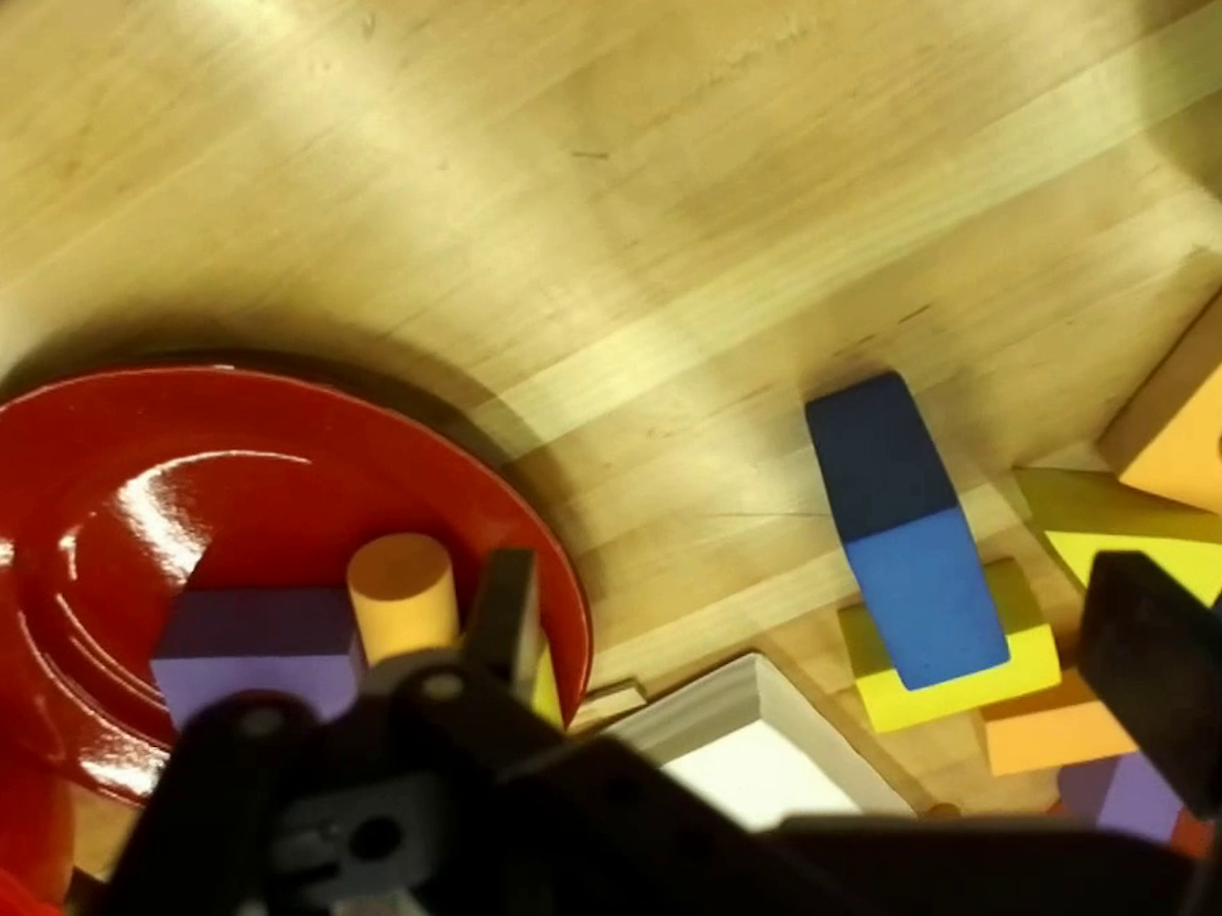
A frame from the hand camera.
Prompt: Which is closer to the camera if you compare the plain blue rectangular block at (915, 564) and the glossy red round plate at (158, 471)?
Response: plain blue rectangular block

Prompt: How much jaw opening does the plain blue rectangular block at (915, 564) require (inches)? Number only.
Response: 1.4

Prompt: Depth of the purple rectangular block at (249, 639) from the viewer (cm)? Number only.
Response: 37.4

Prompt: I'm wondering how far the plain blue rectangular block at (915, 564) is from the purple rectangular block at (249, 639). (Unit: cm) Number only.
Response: 24.2

